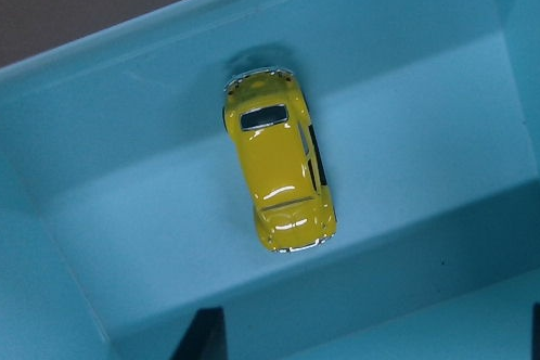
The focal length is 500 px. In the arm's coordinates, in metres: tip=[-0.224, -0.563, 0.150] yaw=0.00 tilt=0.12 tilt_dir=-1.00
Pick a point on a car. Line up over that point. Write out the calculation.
Car: at (267, 120)
Going straight down, the gripper lands at: (341, 176)
Error right in the picture ≈ -0.041 m
Error up in the picture ≈ 0.043 m
Picture right, in the arm's axes = (cos(yaw), sin(yaw)) = (cos(0.00), sin(0.00)) = (1.000, 0.000)
Picture up, in the arm's axes = (-sin(yaw), cos(yaw)) = (0.000, 1.000)
Move = error right * picture right + error up * picture up = -0.041 * (1.000, 0.000) + 0.043 * (0.000, 1.000) = (-0.041, 0.043) m
Target = tip + move = (-0.224, -0.563) + (-0.041, 0.043) = (-0.265, -0.520) m
Length of the move = sqrt((-0.041)^2 + 0.043^2) = 0.059 m
Lined up before moving (within 0.02 m)? 0.059 >= 0.02, so no
